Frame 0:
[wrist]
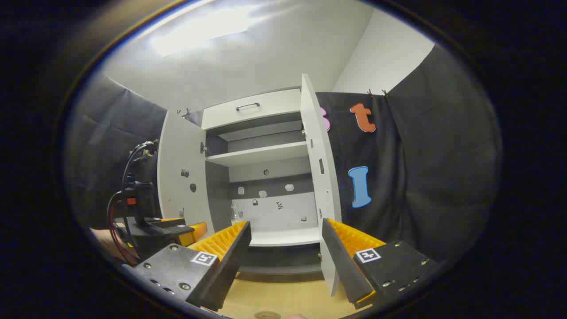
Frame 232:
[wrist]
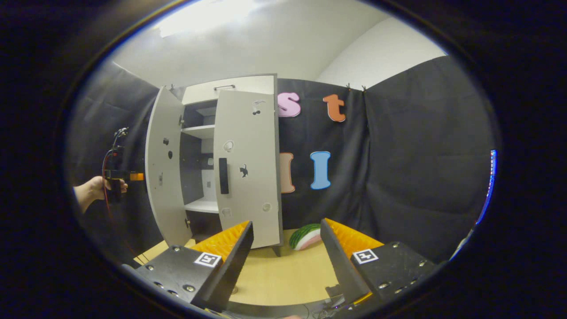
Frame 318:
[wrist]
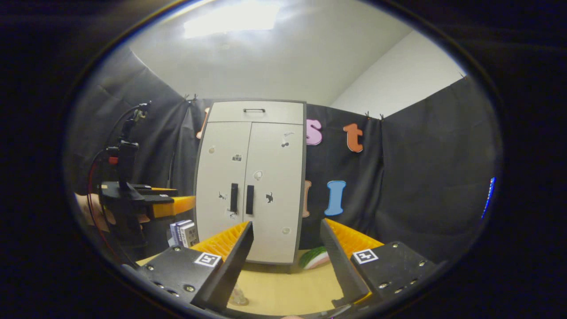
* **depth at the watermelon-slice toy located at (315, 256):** 67 cm
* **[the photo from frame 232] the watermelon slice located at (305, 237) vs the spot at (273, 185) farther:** the watermelon slice located at (305, 237)
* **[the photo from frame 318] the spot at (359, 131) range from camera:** 111 cm
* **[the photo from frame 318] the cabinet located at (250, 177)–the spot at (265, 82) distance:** 240 cm
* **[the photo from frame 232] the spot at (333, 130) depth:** 103 cm
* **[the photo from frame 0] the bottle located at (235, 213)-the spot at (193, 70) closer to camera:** the bottle located at (235, 213)
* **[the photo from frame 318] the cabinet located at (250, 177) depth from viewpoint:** 61 cm
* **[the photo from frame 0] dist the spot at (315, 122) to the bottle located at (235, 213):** 76 cm
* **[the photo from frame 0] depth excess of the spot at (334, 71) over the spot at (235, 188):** 115 cm
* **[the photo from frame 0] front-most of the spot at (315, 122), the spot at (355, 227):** the spot at (315, 122)
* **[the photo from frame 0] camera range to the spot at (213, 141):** 69 cm
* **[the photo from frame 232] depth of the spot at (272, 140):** 59 cm
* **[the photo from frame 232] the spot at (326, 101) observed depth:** 104 cm
